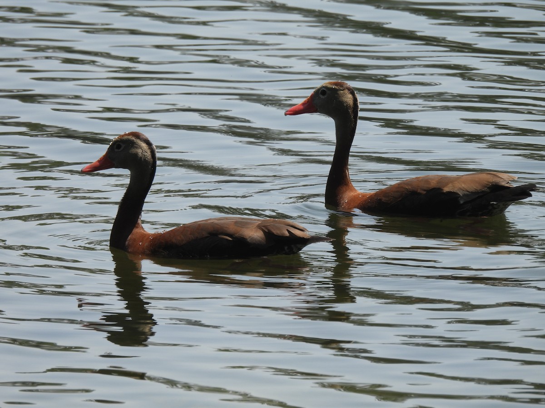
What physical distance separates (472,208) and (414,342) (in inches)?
263

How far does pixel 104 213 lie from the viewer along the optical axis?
20.5 m

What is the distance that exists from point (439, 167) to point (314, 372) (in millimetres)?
11737

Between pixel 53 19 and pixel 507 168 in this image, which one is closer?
pixel 507 168

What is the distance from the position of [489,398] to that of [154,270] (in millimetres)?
5843

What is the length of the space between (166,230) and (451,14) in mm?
21897

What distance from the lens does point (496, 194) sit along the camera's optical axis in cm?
1941

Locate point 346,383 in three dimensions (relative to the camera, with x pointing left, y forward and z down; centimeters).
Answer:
(-44, 1202, 108)

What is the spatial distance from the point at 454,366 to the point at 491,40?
2453cm

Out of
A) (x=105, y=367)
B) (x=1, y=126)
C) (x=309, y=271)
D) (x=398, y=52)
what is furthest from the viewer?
(x=398, y=52)

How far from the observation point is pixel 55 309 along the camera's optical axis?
1481 cm

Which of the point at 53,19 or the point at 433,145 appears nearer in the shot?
the point at 433,145

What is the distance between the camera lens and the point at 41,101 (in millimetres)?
30109

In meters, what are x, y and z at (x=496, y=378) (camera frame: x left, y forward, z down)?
(-1.34, 12.03, 1.05)

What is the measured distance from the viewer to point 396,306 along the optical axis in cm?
1460

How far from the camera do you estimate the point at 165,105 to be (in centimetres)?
2992

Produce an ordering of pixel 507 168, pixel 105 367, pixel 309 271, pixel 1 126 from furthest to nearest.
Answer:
1. pixel 1 126
2. pixel 507 168
3. pixel 309 271
4. pixel 105 367

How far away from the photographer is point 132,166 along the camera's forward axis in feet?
60.8

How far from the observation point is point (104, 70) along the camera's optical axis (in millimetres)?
33687

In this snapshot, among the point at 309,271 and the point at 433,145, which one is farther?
the point at 433,145

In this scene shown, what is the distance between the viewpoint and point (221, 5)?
42.7 m

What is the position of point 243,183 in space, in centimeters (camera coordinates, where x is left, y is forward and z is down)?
(33, 2261, -23)

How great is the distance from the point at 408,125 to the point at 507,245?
31.8 ft
